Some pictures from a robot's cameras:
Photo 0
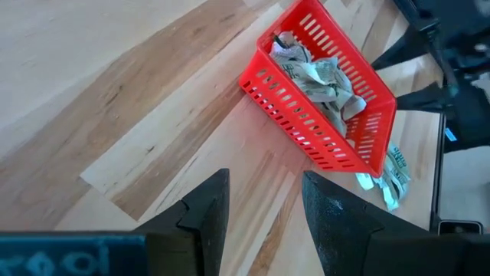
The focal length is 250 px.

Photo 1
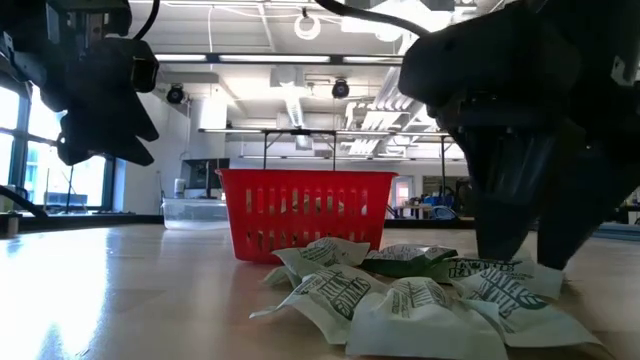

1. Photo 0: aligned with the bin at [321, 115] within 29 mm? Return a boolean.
False
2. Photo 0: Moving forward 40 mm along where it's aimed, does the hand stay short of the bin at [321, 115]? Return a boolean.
True
